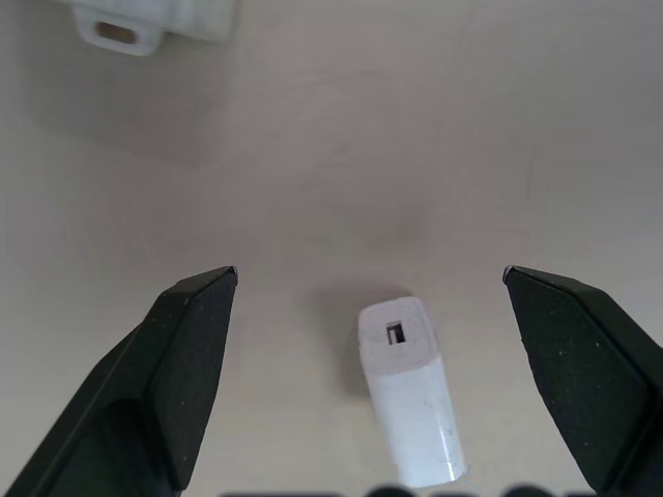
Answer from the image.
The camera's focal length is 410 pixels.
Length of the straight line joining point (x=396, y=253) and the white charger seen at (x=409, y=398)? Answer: Approx. 4.7 centimeters
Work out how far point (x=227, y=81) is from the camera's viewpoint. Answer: Approx. 11.9 centimeters
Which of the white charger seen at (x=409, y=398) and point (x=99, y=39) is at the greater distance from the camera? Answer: The white charger seen at (x=409, y=398)
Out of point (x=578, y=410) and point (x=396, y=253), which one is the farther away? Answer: Point (x=396, y=253)
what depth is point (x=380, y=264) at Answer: Approx. 14.2 centimeters
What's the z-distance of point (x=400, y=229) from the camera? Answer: Approx. 13.7 centimeters
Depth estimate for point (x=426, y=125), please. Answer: Approx. 12.5 centimeters
